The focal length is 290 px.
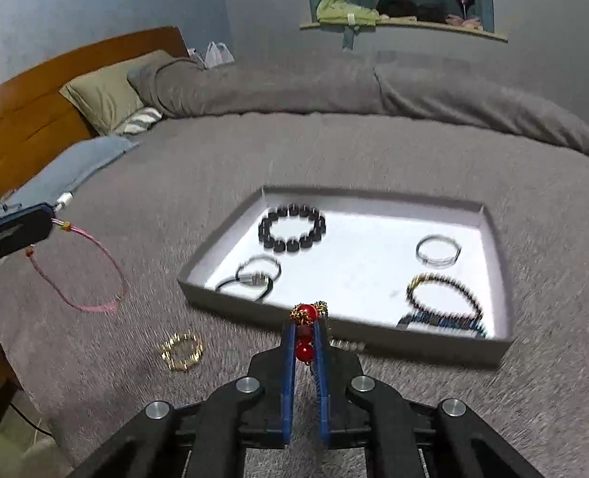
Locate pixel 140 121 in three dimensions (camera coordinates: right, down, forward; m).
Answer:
(-0.664, -0.519, 1.059)

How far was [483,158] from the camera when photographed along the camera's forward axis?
1.508ft

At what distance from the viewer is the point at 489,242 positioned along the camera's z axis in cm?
26.0

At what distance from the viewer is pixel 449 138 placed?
1.805 feet

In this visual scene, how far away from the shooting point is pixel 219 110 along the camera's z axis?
961 millimetres

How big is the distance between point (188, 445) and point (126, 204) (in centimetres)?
57.3

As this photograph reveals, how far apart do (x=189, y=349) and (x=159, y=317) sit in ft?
0.197

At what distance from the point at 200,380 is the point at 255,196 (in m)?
0.245

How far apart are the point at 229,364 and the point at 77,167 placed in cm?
92.3

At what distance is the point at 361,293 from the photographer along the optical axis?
0.259 m

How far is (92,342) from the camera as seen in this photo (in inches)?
9.84

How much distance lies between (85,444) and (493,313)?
1.295 ft

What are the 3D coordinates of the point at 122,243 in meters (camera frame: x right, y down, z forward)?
(-0.274, 0.004, 0.405)

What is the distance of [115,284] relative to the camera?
12.65 inches

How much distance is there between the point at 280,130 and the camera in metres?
0.705

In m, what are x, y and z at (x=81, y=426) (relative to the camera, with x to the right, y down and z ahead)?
(-0.210, 0.175, 0.178)

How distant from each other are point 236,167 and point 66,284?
1.245 feet

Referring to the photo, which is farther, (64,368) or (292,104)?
(292,104)

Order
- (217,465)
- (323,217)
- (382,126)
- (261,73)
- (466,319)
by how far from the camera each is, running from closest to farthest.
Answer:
1. (217,465)
2. (466,319)
3. (323,217)
4. (382,126)
5. (261,73)

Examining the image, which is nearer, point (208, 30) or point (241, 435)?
point (241, 435)

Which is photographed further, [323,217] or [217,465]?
[323,217]

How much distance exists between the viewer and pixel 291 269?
30.0cm

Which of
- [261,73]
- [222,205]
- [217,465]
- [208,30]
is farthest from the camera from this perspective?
[208,30]
